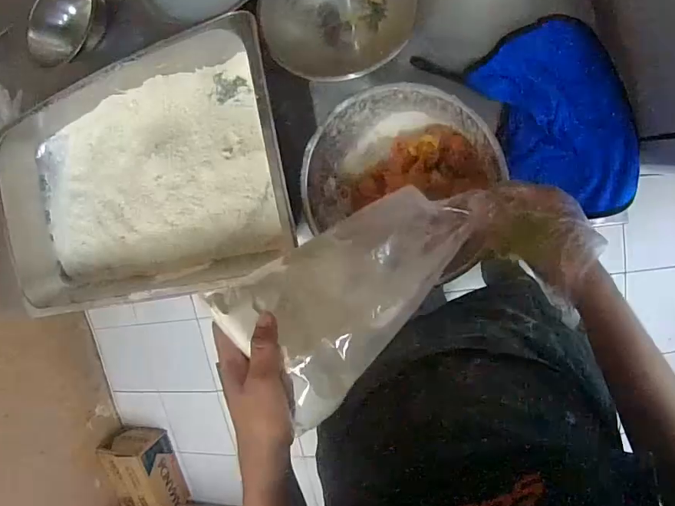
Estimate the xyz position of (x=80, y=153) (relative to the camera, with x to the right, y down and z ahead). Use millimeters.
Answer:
(-434, -176, 704)

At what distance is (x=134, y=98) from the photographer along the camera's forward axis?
0.638 metres

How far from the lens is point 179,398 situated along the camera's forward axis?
6.311 ft

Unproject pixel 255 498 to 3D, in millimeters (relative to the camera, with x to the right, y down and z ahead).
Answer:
(-77, 222, 384)

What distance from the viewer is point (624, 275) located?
1.323 meters

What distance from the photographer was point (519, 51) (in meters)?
0.517

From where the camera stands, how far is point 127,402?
1.936m

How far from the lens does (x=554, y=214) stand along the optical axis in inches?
14.86

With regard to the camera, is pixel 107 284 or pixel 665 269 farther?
pixel 665 269

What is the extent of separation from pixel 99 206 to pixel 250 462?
0.524m

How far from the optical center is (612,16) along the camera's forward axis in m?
0.481

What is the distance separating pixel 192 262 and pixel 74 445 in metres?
1.546

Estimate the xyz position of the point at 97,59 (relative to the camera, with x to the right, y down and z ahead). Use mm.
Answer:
(-402, -332, 671)

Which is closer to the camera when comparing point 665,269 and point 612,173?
point 612,173

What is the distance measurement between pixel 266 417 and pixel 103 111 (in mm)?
559

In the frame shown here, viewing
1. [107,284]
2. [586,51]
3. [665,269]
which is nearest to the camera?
[586,51]

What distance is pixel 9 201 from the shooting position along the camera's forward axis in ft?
2.257

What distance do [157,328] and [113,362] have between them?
0.304m

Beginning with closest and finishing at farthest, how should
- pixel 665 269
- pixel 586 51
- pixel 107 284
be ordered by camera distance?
1. pixel 586 51
2. pixel 107 284
3. pixel 665 269

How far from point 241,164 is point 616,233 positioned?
121.5cm

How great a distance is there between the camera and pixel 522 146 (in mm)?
528

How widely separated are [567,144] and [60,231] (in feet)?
2.729

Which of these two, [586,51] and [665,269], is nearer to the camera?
[586,51]
